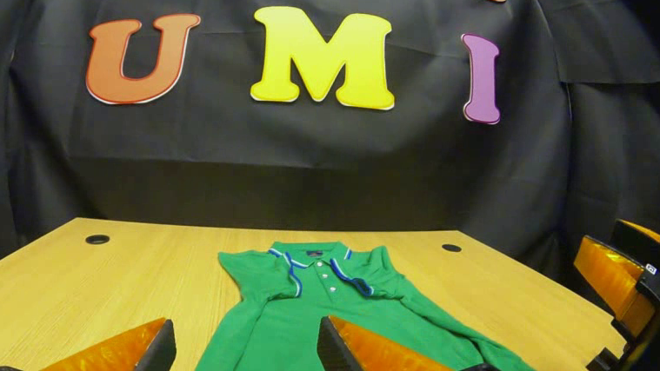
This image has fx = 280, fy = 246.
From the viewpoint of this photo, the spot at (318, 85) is 0.599 metres away.
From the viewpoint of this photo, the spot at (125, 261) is 0.361 metres away.
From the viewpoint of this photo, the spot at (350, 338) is 0.117 metres away.
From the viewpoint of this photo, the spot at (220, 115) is 0.552 metres away.
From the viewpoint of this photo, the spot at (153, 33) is 0.486 metres away.
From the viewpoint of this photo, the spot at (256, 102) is 0.570 metres away.
